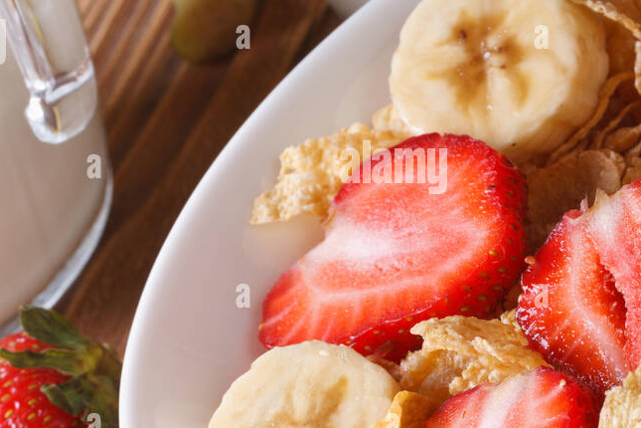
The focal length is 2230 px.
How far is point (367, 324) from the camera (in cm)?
32.5
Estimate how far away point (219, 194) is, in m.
0.351
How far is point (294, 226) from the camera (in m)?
0.349
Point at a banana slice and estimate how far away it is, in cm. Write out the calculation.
Location: (501, 61)
Edges: (394, 64), (606, 55)
Apparent size = √((606 − 394)² + (64 − 55)²) = 212 px
Physical size ≈ 3.3 cm
Depth = focal length × physical size ÷ apparent size = 2230 × 3.3 ÷ 212 = 34.7 cm
